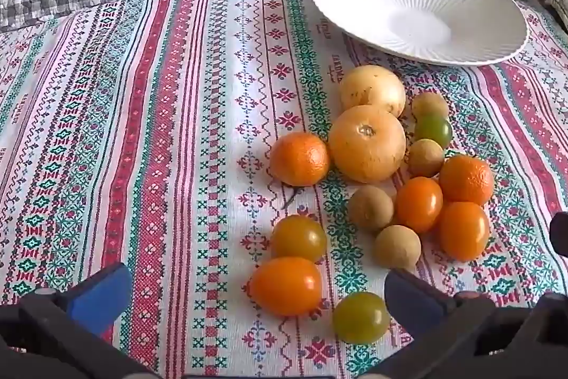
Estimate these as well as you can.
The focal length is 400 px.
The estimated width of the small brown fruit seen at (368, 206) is 1.1 inches.
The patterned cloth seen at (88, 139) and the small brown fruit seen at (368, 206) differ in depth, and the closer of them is the small brown fruit.
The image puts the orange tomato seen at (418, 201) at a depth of 8.6 inches.
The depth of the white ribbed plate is 14.4 inches.
